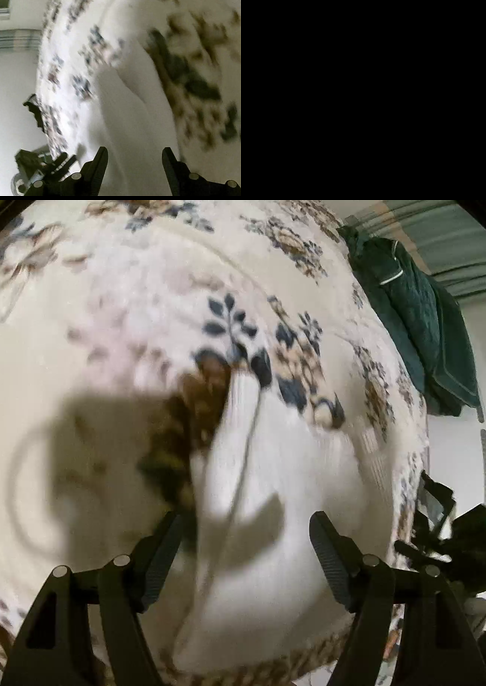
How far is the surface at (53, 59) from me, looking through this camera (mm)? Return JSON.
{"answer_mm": 603}
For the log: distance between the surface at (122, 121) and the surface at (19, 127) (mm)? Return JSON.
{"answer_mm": 1980}
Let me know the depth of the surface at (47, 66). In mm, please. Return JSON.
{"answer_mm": 689}
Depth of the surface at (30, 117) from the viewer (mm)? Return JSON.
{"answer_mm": 1697}
